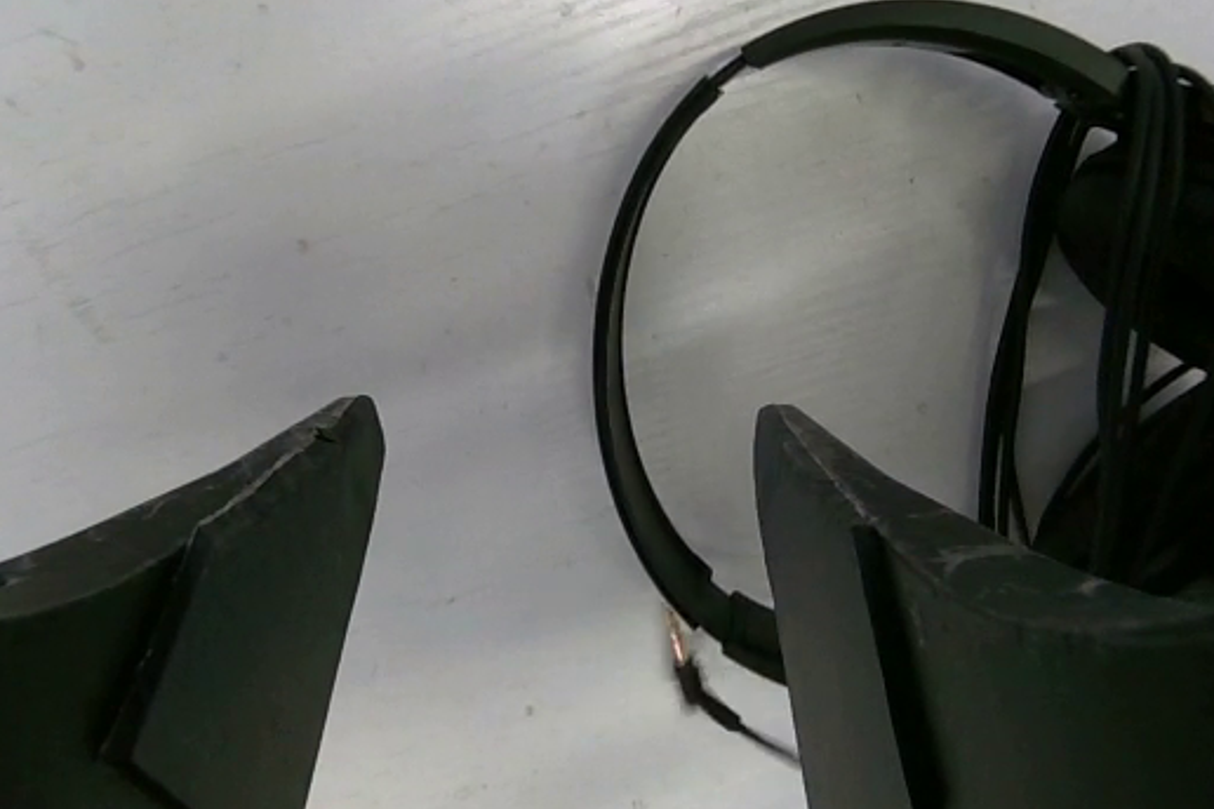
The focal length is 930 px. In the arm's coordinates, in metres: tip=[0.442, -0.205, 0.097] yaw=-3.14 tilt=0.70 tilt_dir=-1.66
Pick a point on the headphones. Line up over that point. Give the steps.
Headphones: at (1179, 241)
Where the gripper would land: (553, 329)
Offset right in the image ≈ 0.123 m
Offset up in the image ≈ 0.026 m
Image right, in the arm's axes = (cos(yaw), sin(yaw)) = (cos(-3.14), sin(-3.14)) = (-1.000, -0.002)
Image up, in the arm's axes = (-sin(yaw), cos(yaw)) = (0.002, -1.000)
Move = offset right × image right + offset up × image up = 0.123 × (-1.000, -0.002) + 0.026 × (0.002, -1.000) = (-0.123, -0.026) m
Target = tip + move = (0.442, -0.205) + (-0.123, -0.026) = (0.319, -0.231) m
Length of the move = √((-0.123)² + (-0.026)²) = 0.126 m
Already lined up (within 0.02 m)? 0.126 ≥ 0.02, so no
